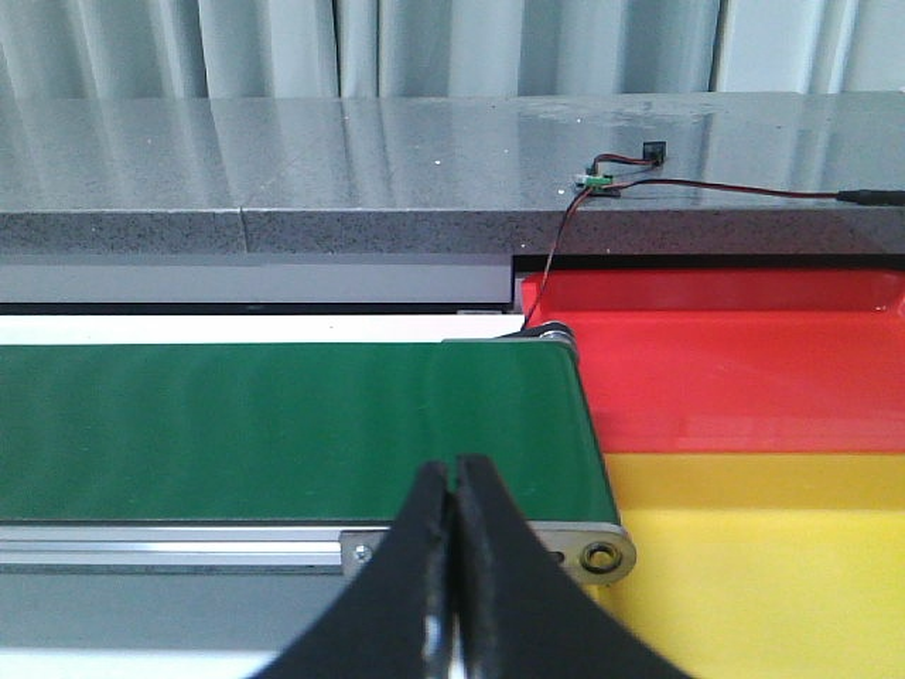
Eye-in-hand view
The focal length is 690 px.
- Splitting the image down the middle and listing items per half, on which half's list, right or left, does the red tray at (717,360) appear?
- right
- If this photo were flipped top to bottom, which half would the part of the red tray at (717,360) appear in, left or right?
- right
